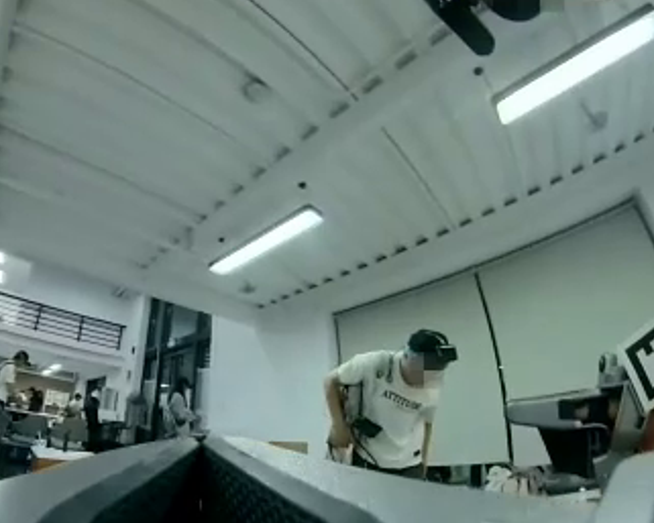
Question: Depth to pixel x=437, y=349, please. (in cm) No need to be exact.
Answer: Around 148 cm.

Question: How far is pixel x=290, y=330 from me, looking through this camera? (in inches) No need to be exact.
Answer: 166 in.

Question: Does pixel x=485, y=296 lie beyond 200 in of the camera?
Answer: no

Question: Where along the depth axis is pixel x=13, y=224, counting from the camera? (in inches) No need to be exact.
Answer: I'd say 77 in.

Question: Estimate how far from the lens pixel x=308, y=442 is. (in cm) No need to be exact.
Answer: Looks like 353 cm.

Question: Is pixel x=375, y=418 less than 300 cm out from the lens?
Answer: yes

